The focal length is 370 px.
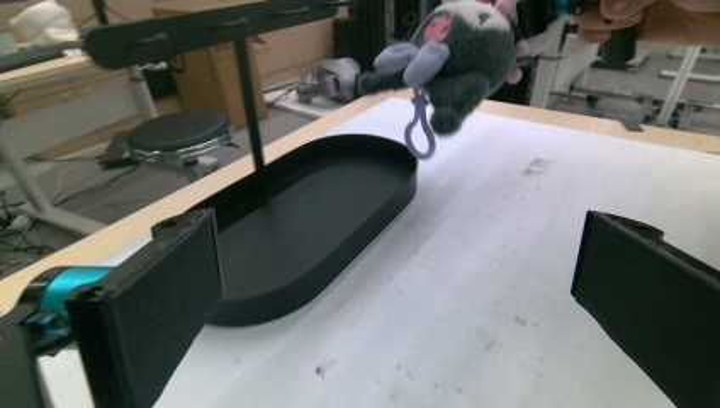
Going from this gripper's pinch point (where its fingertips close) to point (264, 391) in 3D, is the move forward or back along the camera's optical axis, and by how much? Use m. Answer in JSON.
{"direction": "forward", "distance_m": 0.118}

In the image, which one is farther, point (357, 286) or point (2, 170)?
point (2, 170)

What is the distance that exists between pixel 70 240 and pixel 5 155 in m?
0.363

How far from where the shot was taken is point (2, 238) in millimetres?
1455

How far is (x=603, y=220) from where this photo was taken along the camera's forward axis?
0.084 metres

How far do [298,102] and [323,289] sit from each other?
2.395 m

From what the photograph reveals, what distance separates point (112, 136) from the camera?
221.2cm

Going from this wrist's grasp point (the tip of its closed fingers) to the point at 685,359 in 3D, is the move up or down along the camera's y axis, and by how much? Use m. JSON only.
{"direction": "down", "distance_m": 0.020}

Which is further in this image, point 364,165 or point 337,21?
point 337,21

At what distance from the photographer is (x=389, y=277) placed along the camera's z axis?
0.305 metres

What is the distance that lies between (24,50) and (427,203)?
147.3 cm

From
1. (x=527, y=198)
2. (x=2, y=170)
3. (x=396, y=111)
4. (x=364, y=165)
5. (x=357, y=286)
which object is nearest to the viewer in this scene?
(x=357, y=286)

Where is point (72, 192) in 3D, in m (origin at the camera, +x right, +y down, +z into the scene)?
(-1.390, -0.054, 1.763)

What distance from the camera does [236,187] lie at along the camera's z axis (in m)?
0.388

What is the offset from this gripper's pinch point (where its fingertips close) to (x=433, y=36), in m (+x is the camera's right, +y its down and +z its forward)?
(0.032, -0.101, 0.092)

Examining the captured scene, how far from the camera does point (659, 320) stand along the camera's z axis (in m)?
0.069

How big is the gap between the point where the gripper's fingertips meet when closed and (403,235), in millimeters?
239

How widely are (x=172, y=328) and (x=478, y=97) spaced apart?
0.185m

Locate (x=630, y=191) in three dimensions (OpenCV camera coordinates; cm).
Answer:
(29.1, -1.4, 39.3)

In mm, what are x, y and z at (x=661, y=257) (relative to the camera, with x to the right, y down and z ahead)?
(56, 10, 68)

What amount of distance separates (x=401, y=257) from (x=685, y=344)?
263mm

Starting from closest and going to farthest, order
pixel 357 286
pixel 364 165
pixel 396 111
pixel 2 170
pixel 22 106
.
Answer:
pixel 357 286 < pixel 364 165 < pixel 396 111 < pixel 22 106 < pixel 2 170

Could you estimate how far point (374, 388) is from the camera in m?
0.229

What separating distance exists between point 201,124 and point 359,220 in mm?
945

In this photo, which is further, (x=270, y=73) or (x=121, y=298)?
(x=270, y=73)

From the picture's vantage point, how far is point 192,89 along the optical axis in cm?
227.2

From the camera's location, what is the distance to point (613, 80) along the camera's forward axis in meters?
2.459
